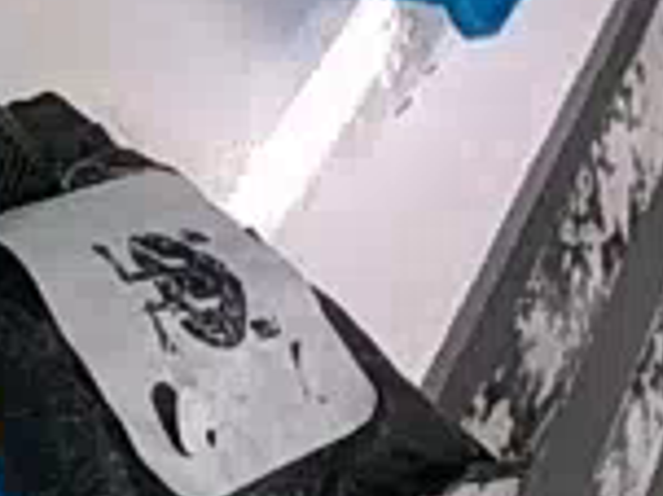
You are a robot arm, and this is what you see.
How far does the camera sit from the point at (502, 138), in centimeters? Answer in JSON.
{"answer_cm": 65.8}
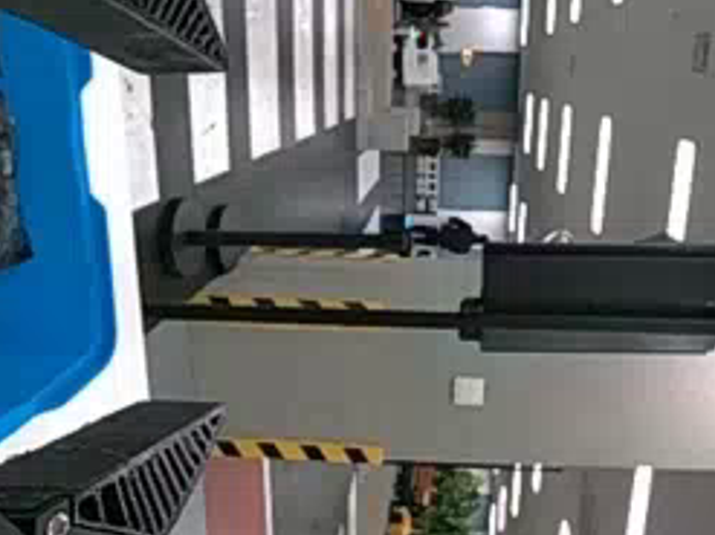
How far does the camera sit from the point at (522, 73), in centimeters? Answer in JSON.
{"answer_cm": 940.1}
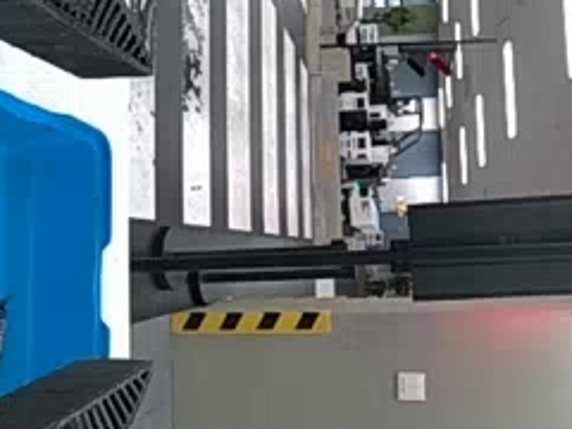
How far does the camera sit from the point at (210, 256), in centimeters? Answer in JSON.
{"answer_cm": 181.6}
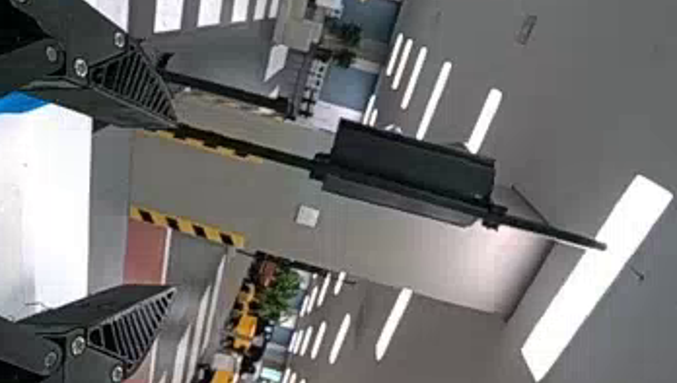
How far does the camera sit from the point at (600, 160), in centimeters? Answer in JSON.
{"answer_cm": 252.8}
